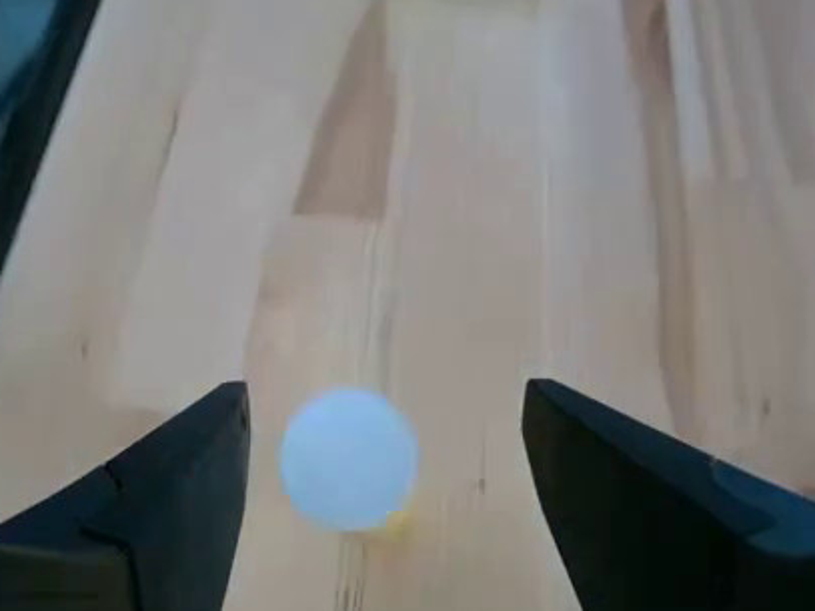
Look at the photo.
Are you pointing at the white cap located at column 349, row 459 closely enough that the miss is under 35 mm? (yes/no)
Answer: Yes.
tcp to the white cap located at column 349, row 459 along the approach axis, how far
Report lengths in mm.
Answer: 10 mm.
